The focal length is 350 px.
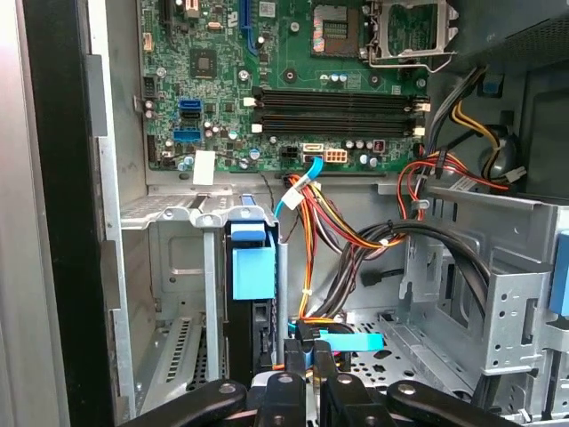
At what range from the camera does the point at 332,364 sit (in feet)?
0.430

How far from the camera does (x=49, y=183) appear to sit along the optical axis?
14.0 centimetres

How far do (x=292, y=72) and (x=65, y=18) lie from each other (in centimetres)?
19.4

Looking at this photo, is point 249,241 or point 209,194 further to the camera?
point 209,194

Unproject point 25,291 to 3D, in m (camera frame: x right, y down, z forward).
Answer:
(-0.232, 0.065, 0.311)

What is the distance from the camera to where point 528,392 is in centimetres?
21.3

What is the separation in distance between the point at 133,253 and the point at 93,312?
0.118 metres

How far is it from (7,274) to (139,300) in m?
0.141

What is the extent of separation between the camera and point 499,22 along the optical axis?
24.0cm

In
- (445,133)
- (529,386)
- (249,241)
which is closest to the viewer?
(249,241)

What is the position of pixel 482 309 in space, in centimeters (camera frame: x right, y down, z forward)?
(12.9, 6.0, 22.8)

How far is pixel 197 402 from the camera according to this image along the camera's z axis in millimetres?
89

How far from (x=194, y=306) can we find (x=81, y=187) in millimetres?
214

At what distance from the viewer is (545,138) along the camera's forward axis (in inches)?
12.53

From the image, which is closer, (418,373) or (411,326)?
(418,373)

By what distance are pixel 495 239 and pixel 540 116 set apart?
16.8 centimetres

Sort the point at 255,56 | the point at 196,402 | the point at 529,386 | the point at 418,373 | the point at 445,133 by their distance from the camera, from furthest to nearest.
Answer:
the point at 445,133
the point at 255,56
the point at 418,373
the point at 529,386
the point at 196,402

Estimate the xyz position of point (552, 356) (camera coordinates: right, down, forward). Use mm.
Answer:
(159, 82, 206)

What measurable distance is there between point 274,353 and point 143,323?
0.128 m

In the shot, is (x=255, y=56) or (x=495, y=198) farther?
(x=255, y=56)

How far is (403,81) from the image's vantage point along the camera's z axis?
1.020ft

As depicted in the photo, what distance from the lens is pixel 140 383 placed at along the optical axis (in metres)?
0.228

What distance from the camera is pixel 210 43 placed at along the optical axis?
283 millimetres
